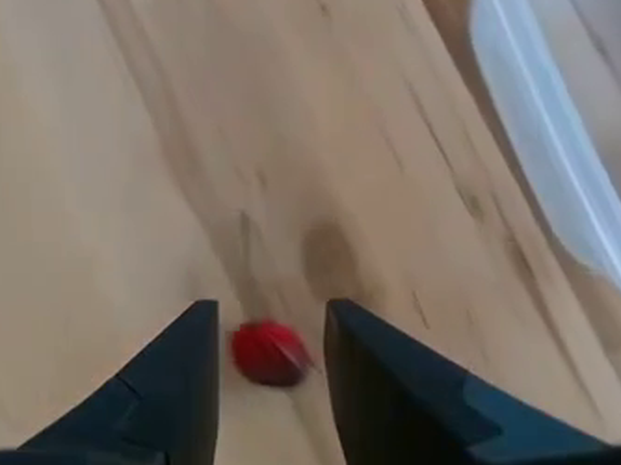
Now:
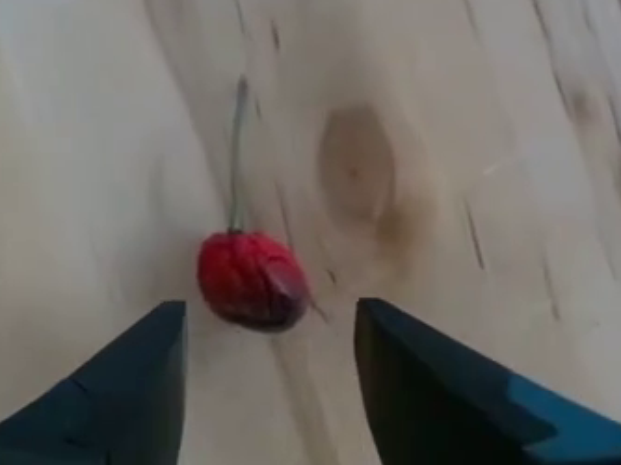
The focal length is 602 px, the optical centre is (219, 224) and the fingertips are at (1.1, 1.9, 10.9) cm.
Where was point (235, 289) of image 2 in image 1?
[260, 363]
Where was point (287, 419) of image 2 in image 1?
[306, 448]
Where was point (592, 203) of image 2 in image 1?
[493, 272]
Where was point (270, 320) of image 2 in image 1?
[287, 382]
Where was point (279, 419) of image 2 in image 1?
[301, 448]
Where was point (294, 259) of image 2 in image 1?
[296, 335]
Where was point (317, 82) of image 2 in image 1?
[295, 209]
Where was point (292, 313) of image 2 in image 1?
[301, 376]
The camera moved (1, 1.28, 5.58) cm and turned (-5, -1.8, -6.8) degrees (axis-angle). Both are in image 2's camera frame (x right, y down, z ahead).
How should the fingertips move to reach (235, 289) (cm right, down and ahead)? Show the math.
Match in image 1: (260, 363)
Lens distortion: small
Corrected for the turn = (260, 363) rotated by (5, 1.8, 6.8) degrees = (265, 314)
Parallax in x = 265 - 235 = 30 px
Pixels from centre = 265 - 219 = 46 px
Depth = (focal length · move right - pixels from centre · move ahead) / parallax = (602 · 1 - 46 · 5.58) / 30 = (602 - 256.68) / 30 = 345.32 / 30 = 11.5 cm
Right of the camera = (x - centre x) · depth / focal length = (235 - 219) · 11.5 / 602 = 0.3 cm
Down from the camera = (y - centre y) · depth / focal length = (289 - 224) · 11.5 / 602 = 1.2 cm
Offset = (right, down, depth) - fingertips = (0.3, 1.2, 11.5) - (1.1, 1.9, 10.9) = (-0.8, -0.7, 0.6) cm
Between the fingers? maybe
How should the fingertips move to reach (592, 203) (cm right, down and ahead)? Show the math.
Match in image 1: (493, 272)
Lens distortion: small
Corrected for the turn = (493, 272) rotated by (5, 1.8, 6.8) degrees = (510, 253)
Parallax in x = 510 - 592 = -82 px
Pixels from centre = 510 - 219 = 291 px
Depth = (focal length · move right - pixels from centre · move ahead) / parallax = (602 · 1 - 291 · 5.58) / (-82) = (602 - 1623.78) / (-82) = -1021.78 / (-82) = 12.5 cm
Right of the camera = (x - centre x) · depth / focal length = (592 - 219) · 12.5 / 602 = 7.7 cm
Down from the camera = (y - centre y) · depth / focal length = (203 - 224) · 12.5 / 602 = -0.4 cm
Offset = (right, down, depth) - fingertips = (7.7, -0.4, 12.5) - (1.1, 1.9, 10.9) = (6.6, -2.3, 1.6) cm
Between the fingers? no
